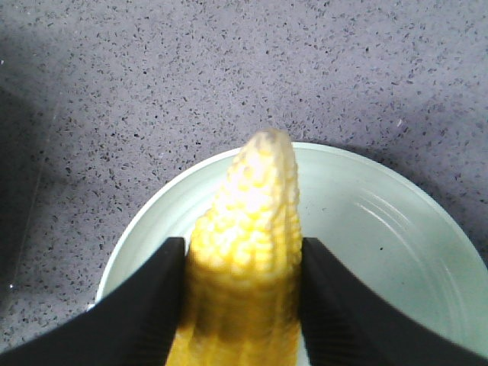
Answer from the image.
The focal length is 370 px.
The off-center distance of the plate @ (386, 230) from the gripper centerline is 7.5 centimetres right.
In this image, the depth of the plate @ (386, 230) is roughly 19.6 centimetres.
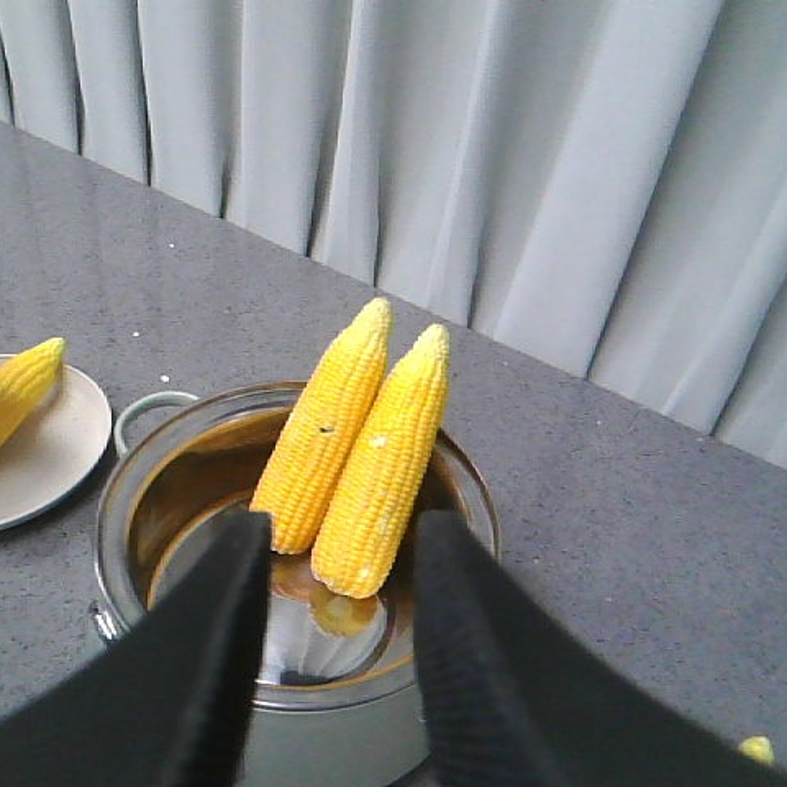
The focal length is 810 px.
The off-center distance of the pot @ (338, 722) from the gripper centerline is 0.2 centimetres left.
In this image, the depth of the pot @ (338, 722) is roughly 38.9 centimetres.
